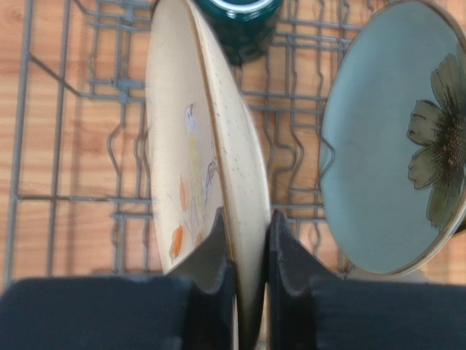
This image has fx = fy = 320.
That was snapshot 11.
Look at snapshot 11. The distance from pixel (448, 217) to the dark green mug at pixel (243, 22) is 8 in.
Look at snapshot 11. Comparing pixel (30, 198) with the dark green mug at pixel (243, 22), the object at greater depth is pixel (30, 198).
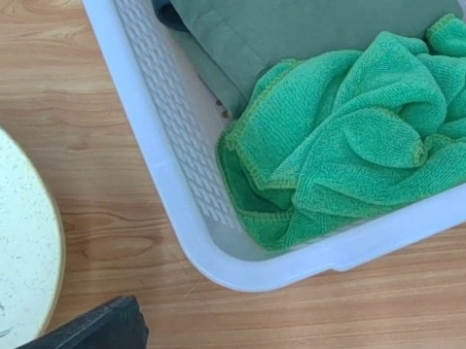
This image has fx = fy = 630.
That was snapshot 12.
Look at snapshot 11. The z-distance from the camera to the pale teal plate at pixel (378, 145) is 10 in.
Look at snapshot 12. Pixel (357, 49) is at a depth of 15 in.
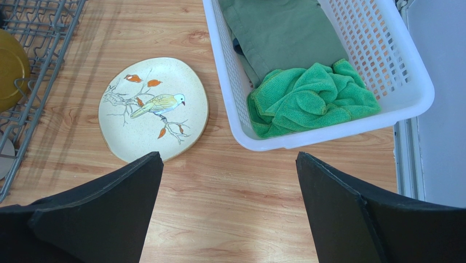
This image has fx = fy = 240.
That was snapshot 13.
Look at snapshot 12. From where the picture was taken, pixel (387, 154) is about 12 in away.
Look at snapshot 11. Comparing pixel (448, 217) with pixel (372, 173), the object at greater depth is pixel (372, 173).
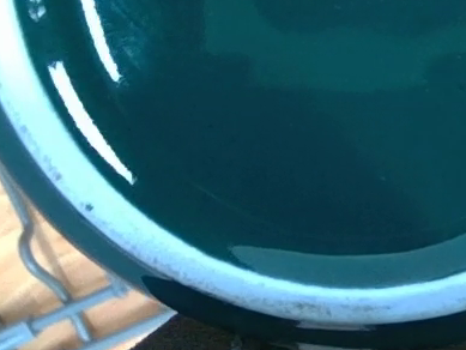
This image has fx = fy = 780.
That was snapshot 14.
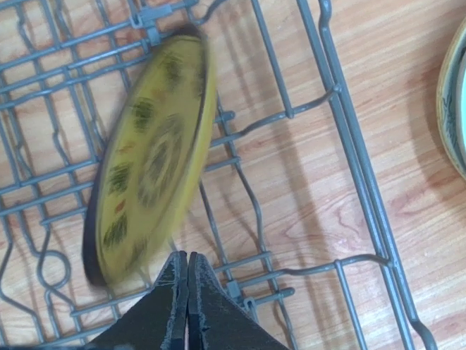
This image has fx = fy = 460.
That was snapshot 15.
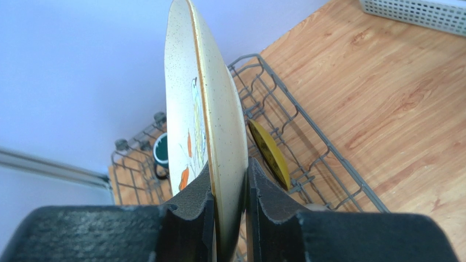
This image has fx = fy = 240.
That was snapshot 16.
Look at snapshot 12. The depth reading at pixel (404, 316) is 15 in.
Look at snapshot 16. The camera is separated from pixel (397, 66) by 19 in.
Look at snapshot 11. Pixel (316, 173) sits 13 in from the camera.
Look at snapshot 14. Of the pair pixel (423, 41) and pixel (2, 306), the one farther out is pixel (2, 306).
